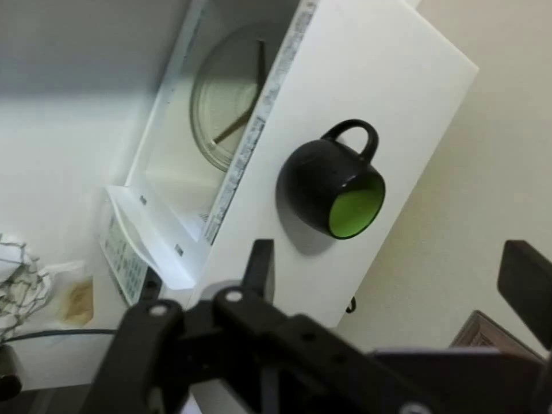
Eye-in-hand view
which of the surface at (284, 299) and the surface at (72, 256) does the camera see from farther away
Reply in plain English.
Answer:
That's the surface at (72, 256).
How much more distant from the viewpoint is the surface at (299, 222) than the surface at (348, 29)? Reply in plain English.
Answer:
That's about 11.7 cm.
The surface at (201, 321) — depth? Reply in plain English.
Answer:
Looks like 11.4 cm.
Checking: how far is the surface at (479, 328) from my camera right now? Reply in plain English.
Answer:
Maybe 67.3 cm.
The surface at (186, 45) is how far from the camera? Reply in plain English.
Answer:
Roughly 69.0 cm from the viewpoint.
